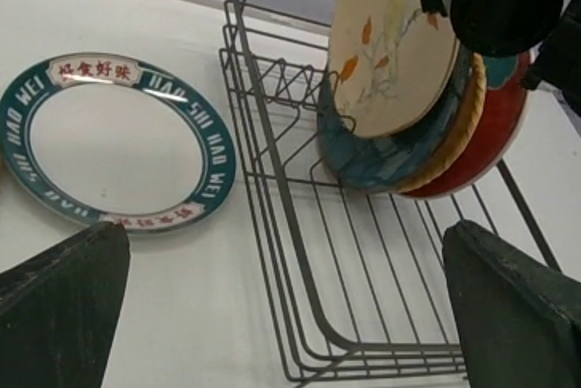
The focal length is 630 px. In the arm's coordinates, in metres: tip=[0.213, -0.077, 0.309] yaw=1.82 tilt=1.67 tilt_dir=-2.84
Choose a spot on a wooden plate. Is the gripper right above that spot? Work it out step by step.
Wooden plate: pixel (392, 53)
Spot straight below the gripper: below the image
Error right in the image ≈ 0.157 m
Error up in the image ≈ 0.360 m
Image right, in the arm's axes = (cos(yaw), sin(yaw)) = (cos(1.82), sin(1.82)) = (-0.247, 0.969)
Image up, in the arm's axes = (-sin(yaw), cos(yaw)) = (-0.969, -0.247)
Move = error right · image right + error up · image up = 0.157 · (-0.247, 0.969) + 0.360 · (-0.969, -0.247) = (-0.388, 0.063) m
Goal = tip + move = (0.213, -0.077) + (-0.388, 0.063) = (-0.175, -0.014) m
Length of the move = √((-0.388)² + 0.063²) = 0.393 m
Lined up (within 0.02 m)? 0.393 ≥ 0.02, so no
